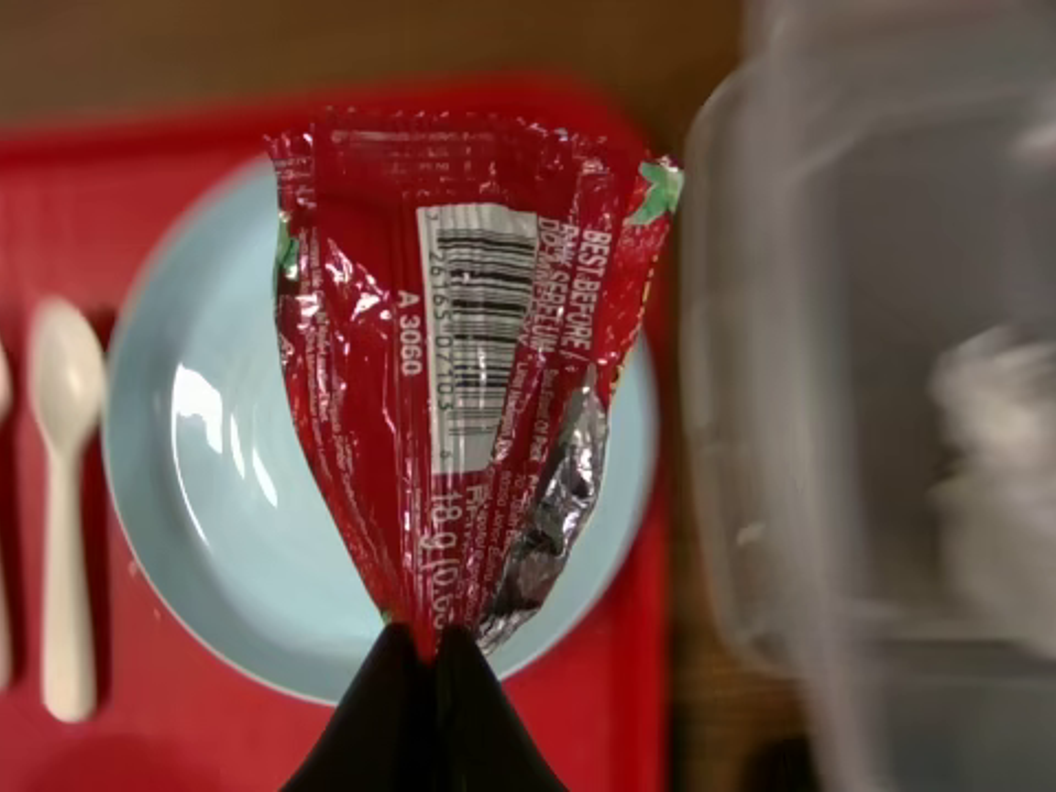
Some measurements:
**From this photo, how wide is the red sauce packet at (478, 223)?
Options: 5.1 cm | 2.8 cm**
5.1 cm

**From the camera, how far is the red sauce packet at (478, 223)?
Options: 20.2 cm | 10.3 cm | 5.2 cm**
10.3 cm

